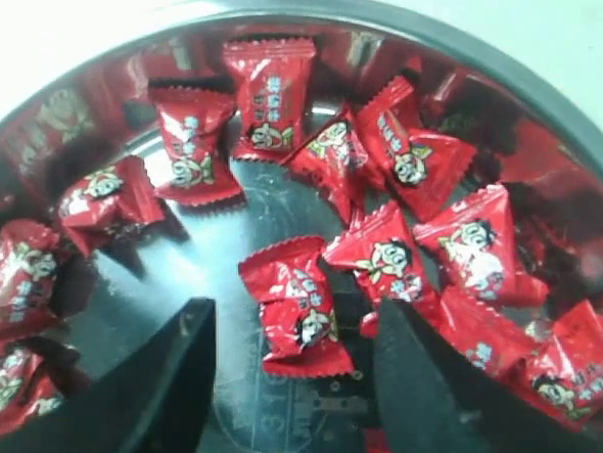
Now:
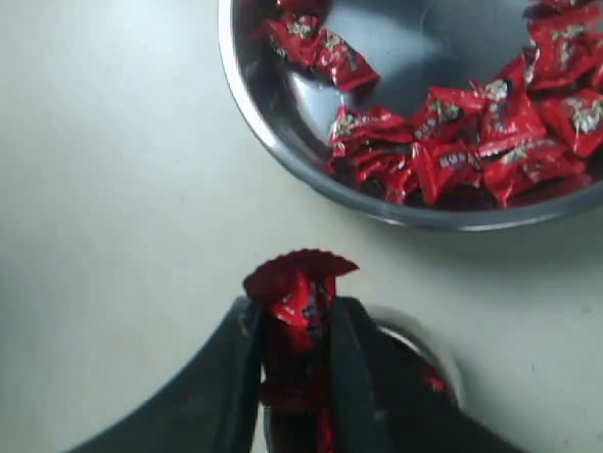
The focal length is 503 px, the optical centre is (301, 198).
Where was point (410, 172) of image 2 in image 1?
out of view
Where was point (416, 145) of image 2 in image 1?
out of view
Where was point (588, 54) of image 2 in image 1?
out of view
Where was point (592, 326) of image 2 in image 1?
out of view
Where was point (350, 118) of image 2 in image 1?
out of view
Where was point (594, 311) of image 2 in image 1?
out of view
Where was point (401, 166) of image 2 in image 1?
out of view
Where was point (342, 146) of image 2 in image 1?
out of view
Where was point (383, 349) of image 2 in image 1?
on the gripper
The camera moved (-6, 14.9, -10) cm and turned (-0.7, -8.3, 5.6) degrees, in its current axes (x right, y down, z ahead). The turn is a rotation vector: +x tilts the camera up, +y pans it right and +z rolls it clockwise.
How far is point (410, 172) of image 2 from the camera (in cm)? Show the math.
In image 1: out of view, so can't triangulate
Depth by eye ~ 22.6 cm
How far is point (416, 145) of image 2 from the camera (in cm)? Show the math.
In image 1: out of view, so can't triangulate
Depth by eye ~ 22.1 cm
